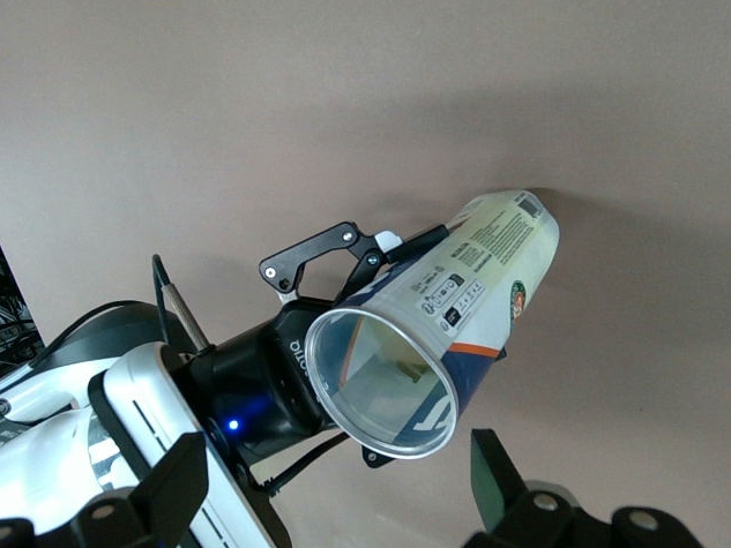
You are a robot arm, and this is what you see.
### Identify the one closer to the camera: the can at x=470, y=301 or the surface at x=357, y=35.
can at x=470, y=301

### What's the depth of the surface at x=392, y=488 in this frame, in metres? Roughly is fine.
0.56

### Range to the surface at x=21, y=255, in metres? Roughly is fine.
1.02

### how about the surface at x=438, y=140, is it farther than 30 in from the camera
no

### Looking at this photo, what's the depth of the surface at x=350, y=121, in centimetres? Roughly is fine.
39

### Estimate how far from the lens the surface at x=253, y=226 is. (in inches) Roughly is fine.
20

